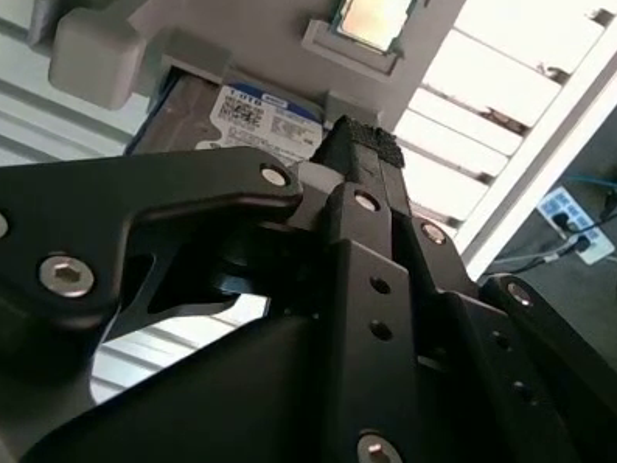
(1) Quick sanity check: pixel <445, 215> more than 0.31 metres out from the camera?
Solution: Yes.
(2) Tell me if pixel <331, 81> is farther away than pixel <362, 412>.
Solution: Yes.
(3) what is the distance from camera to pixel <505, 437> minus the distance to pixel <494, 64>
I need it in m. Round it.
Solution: -0.28 metres.
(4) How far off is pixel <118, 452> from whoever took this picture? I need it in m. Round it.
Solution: 0.06 metres.
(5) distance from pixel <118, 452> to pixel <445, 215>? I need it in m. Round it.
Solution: 0.38 metres.
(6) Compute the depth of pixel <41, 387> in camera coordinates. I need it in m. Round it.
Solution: 0.07 metres.
